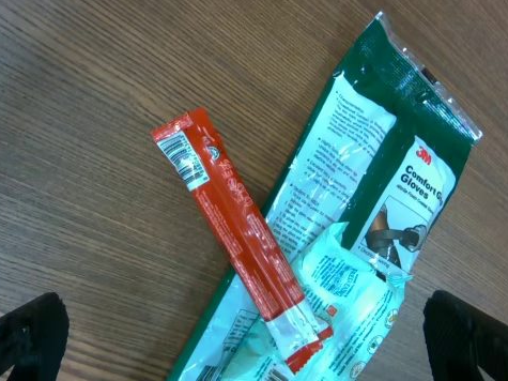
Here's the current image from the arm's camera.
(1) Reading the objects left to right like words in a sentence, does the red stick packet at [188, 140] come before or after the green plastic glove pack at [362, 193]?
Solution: before
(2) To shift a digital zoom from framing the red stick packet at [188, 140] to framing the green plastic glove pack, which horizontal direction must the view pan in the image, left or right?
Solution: right
